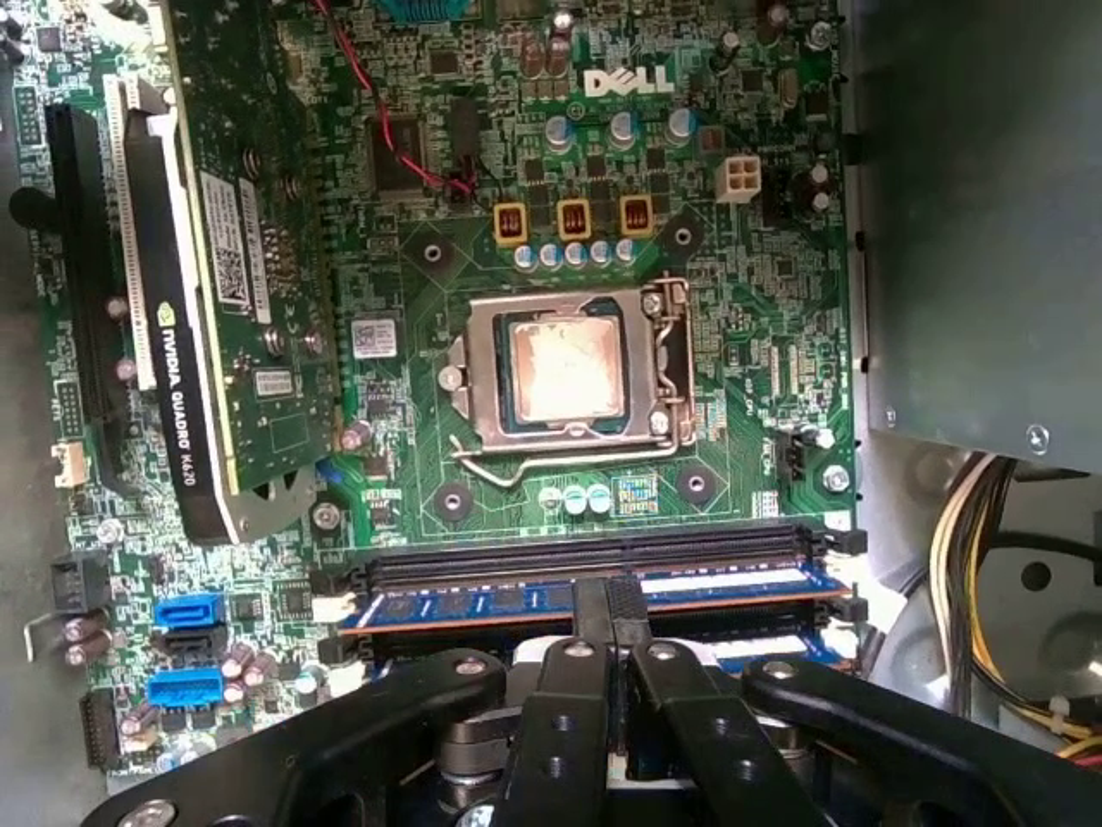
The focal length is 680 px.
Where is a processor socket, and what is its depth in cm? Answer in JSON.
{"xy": [582, 374], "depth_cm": 20.2}
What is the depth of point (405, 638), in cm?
19.2
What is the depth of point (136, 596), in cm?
21.0
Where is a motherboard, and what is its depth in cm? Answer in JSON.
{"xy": [407, 276], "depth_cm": 20.4}
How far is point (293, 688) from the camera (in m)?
0.213
